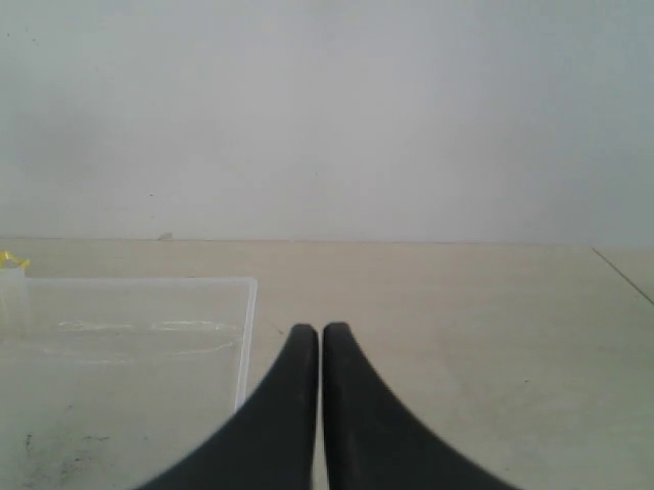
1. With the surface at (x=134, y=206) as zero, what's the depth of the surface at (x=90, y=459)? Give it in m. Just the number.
-0.314
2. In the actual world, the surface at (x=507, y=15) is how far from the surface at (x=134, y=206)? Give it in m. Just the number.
0.506
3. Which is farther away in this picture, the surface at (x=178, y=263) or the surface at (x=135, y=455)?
surface at (x=178, y=263)
